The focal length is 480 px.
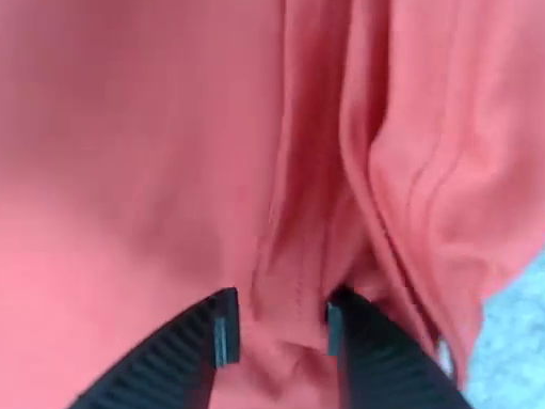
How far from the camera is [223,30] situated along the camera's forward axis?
4.12 inches

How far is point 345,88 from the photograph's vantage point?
10.8cm

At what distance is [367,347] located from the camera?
103 mm

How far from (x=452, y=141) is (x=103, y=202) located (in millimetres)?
86

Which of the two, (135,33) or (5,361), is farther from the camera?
(5,361)

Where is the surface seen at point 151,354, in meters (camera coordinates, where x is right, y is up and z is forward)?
(-0.025, -0.032, 0.101)

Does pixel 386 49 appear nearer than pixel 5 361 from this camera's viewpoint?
Yes

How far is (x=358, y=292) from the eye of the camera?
0.128 metres

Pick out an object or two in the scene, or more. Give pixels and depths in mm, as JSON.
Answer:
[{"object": "red shirt", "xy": [141, 176], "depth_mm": 119}]

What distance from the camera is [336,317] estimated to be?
0.120 m

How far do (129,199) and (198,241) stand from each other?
0.067 ft

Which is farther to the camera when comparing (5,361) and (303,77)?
(5,361)

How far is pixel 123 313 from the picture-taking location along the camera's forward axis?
0.133 meters

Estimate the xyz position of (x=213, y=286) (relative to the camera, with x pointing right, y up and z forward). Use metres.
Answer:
(-0.016, -0.022, 0.130)

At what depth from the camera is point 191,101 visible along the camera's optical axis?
0.365ft

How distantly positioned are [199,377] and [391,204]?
0.060m

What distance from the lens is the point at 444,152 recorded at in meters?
0.113

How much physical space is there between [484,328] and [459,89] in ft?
0.251
